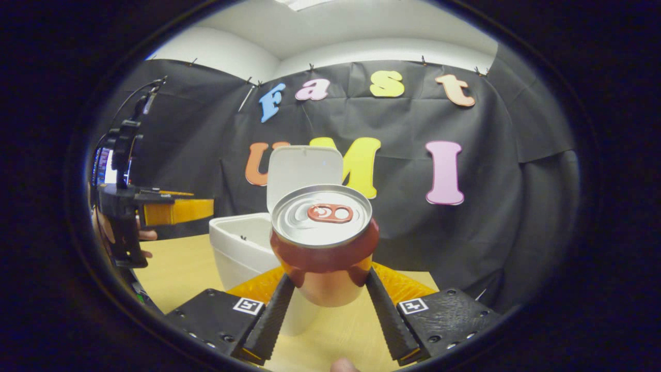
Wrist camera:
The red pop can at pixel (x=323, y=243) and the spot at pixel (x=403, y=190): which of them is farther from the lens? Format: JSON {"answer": "spot at pixel (x=403, y=190)"}
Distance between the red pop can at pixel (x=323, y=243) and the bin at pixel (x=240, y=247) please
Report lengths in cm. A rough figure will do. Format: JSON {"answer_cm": 18}
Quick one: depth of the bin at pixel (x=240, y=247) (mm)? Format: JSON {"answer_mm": 192}
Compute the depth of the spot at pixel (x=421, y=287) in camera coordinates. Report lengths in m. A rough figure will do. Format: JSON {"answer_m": 0.08}
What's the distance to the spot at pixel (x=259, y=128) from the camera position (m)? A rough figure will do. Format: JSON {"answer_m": 0.95}
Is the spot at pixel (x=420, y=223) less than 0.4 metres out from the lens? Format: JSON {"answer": false}
